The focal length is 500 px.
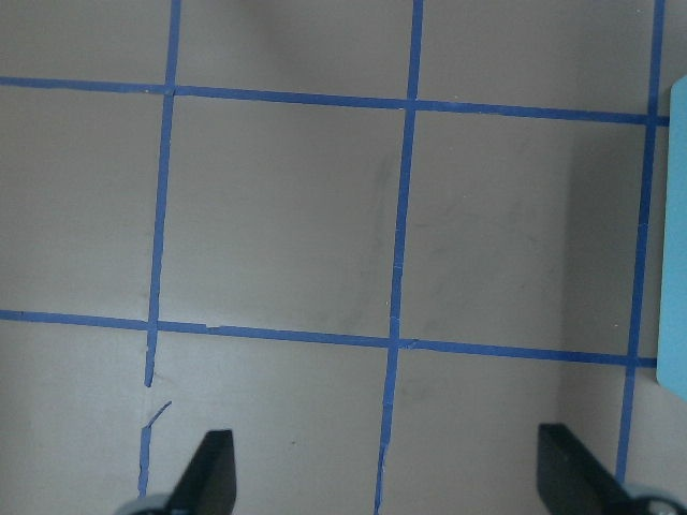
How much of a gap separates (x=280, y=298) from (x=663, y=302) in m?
0.382

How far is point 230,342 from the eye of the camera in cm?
50.9

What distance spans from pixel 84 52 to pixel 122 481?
445mm

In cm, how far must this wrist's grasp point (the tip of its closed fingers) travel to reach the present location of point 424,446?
37.8

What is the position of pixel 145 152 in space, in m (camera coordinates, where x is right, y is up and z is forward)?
(-0.208, 0.103, 0.505)

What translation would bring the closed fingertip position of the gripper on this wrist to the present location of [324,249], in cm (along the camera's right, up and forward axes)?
(-3.6, 6.5, 34.3)

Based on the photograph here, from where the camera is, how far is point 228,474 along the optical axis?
0.137m

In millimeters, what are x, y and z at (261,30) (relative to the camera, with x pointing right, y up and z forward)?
(-89, 225, 497)

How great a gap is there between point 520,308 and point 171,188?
0.373 m

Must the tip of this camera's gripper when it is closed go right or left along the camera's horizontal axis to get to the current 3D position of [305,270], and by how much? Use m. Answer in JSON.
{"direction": "left", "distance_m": 0.056}

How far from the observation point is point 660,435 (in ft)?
1.636

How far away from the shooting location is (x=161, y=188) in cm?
50.5

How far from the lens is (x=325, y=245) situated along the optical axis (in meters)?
0.502

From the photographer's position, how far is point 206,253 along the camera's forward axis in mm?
506

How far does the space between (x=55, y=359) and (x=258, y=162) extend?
29.5 centimetres

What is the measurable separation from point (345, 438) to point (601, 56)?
0.461 meters

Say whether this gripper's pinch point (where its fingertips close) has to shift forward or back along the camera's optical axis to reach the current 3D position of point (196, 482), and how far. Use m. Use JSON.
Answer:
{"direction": "back", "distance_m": 0.045}

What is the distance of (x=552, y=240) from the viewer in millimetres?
496

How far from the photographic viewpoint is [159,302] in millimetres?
509

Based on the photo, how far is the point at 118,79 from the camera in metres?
0.503

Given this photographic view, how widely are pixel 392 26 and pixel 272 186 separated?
0.654ft

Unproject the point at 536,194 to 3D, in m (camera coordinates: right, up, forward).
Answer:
(0.186, 0.059, 0.495)
